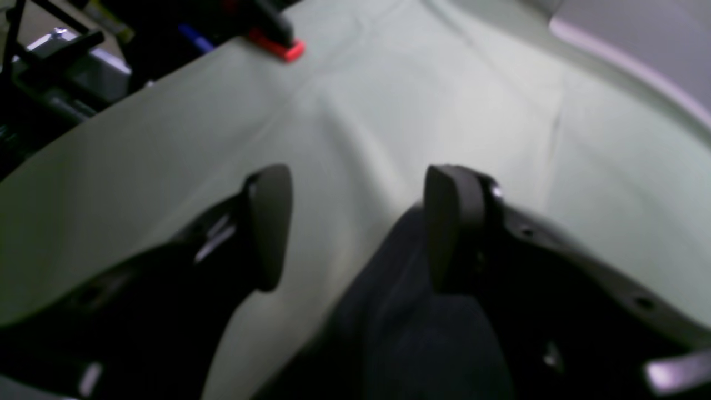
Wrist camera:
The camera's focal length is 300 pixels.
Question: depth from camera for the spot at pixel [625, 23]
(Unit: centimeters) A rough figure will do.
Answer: Around 47cm

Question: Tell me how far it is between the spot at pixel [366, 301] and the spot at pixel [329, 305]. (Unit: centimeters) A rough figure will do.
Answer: Around 2cm

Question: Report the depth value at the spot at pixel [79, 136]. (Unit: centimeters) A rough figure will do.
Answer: Around 21cm

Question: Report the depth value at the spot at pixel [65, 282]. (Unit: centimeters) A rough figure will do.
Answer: Around 16cm

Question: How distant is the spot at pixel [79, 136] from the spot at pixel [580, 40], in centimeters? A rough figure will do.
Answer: Around 67cm

